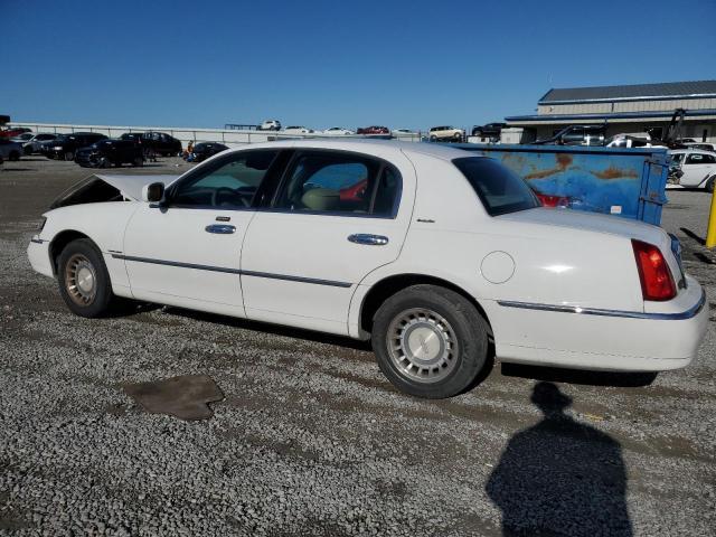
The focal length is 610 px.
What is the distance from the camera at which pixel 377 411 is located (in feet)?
12.4

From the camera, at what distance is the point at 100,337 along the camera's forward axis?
16.6ft

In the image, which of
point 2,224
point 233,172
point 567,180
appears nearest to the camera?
point 233,172

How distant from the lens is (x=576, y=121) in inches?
1745

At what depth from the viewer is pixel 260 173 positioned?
4.64m

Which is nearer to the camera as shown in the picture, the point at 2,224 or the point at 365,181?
the point at 365,181

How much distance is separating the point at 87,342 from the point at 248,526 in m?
2.91

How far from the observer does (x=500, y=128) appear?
44.3 metres

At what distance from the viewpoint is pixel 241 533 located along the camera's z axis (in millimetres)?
2570

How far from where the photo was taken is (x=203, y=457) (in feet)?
10.5

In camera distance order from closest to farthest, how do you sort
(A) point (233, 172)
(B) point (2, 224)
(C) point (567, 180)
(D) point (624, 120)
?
1. (A) point (233, 172)
2. (C) point (567, 180)
3. (B) point (2, 224)
4. (D) point (624, 120)

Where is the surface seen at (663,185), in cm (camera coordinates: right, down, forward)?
(397, -108, 796)

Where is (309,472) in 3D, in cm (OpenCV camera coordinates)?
(-24, 102, 306)

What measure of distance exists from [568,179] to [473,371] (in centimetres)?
579

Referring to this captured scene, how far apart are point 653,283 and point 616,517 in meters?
1.33

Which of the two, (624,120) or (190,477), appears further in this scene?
(624,120)

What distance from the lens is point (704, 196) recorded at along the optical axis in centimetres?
2211

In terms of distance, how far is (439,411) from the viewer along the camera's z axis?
3797mm

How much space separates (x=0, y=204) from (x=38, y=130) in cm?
5060

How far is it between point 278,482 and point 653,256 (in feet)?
7.80

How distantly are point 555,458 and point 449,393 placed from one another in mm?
820

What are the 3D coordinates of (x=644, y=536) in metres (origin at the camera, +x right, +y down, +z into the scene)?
(1.21, 1.13, 2.59)

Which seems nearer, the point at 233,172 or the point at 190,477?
the point at 190,477
